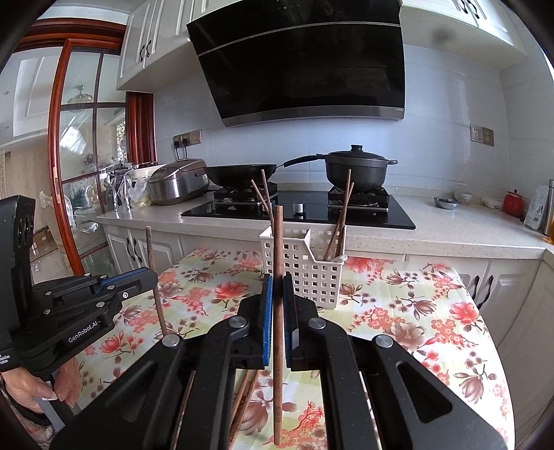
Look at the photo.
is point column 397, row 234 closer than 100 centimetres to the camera yep
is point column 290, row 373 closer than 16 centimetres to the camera nope
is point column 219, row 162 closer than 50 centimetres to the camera nope
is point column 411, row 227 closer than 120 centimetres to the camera yep
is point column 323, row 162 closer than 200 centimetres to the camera yep
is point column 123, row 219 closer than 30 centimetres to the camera nope
